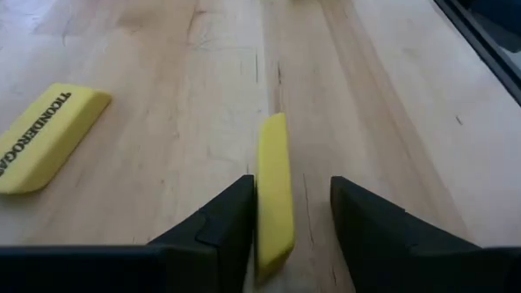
Looking at the image, does the small yellow block at (25, 157) sit to the right of the end effector? Yes or no?
Answer:
no
how much do we shift the wrist sideways to center the fingers on the thin yellow eraser at (275, 223)
Measure in cm.
Answer:
left 0.7
From the camera, how far is the thin yellow eraser at (275, 223) (cm)? Just the number.
Answer:
8.5
